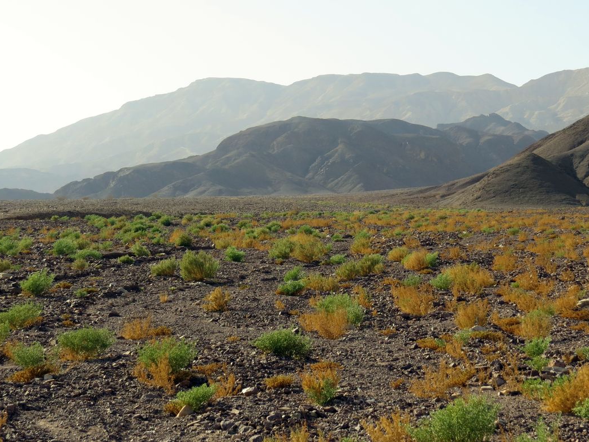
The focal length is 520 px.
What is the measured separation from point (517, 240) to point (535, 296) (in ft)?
36.7

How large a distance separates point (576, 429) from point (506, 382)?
5.54 ft

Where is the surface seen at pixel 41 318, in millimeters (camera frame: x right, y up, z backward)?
(-5162, -2004, -10968)

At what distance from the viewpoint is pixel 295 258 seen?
62.9 feet

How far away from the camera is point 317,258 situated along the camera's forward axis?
61.3ft

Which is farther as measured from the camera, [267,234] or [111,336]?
[267,234]

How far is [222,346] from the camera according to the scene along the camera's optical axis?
360 inches

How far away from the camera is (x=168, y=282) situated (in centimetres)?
1550

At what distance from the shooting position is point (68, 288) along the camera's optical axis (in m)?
14.5

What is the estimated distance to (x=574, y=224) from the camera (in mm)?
27340

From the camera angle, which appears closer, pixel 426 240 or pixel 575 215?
pixel 426 240

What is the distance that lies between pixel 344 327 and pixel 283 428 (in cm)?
416

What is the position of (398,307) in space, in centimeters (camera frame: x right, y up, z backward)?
(233, -193, -1154)

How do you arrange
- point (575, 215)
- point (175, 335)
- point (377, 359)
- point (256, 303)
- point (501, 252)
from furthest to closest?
point (575, 215), point (501, 252), point (256, 303), point (175, 335), point (377, 359)

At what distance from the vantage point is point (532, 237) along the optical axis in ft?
74.6

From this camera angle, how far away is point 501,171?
76.9 meters

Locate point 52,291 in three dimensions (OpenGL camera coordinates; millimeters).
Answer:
(-6272, -1838, -13903)

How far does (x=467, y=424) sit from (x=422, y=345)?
387 cm

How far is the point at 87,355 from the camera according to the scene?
855 cm

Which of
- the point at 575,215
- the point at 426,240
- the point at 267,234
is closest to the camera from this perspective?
the point at 426,240

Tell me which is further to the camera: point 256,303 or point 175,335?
point 256,303

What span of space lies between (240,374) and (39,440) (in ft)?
8.91

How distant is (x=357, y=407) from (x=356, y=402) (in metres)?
0.17
